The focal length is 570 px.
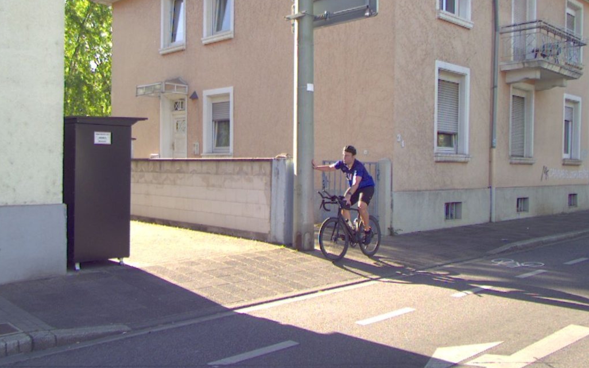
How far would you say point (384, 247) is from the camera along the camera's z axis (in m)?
10.6

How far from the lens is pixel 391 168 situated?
12.5 metres

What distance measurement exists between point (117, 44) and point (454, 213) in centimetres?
1270

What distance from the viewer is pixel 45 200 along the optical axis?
263 inches

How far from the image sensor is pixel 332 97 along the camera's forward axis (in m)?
13.6

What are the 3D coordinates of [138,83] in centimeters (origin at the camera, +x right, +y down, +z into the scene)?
(-491, -304, 1735)

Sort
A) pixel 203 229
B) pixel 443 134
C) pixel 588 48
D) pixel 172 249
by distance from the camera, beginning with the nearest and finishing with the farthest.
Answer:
pixel 172 249 < pixel 203 229 < pixel 443 134 < pixel 588 48

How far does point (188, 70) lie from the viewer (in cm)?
1714

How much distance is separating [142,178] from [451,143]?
7.67 metres

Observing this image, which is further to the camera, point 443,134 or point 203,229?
point 443,134

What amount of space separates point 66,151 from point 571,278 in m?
7.20

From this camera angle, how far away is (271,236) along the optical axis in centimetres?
1024

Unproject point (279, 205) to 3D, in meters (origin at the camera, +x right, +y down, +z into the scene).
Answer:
(-0.28, 0.36, 10.07)

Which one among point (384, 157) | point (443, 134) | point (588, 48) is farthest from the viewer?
point (588, 48)

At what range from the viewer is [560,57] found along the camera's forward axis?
644 inches

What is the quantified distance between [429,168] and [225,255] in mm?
6634

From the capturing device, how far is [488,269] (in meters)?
9.21

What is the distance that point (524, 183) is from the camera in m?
17.5

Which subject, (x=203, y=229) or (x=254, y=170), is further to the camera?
(x=203, y=229)

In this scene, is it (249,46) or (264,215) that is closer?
(264,215)

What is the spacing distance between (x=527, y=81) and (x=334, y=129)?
7210 mm

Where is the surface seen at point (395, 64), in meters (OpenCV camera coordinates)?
(2.10, -2.47, 12.55)

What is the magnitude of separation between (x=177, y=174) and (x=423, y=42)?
6236 millimetres
